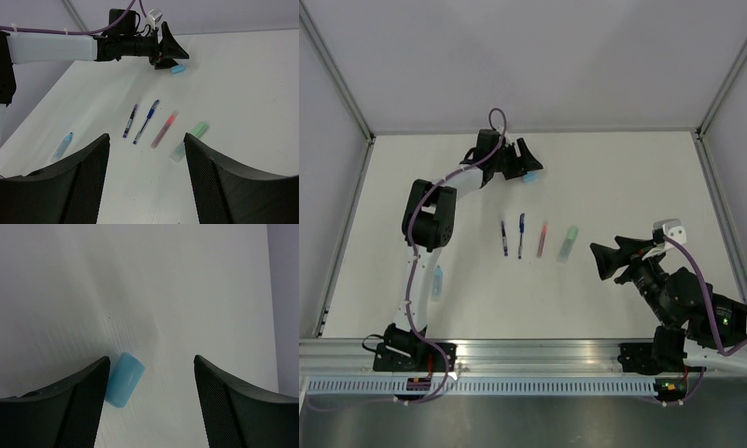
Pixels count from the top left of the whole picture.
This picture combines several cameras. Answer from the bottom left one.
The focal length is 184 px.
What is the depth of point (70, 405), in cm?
8.0
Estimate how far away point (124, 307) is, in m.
0.161
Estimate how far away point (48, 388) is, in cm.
8.4
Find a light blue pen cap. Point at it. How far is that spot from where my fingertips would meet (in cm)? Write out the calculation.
Where the fingertips would meet: at (150, 359), depth ~ 14.9 cm
Light blue pen cap: at (124, 379), depth ~ 14.3 cm
Forward = object depth - fingertip depth = 14.3 - 14.9 = -0.6 cm
Right of the fingertips ~ -2.0 cm
Down from the fingertips ~ 1.5 cm
Distance = sqrt(forward**2 + right**2 + down**2) = sqrt((-0.6)**2 + (-2.0)**2 + 1.5**2) = 2.6 cm
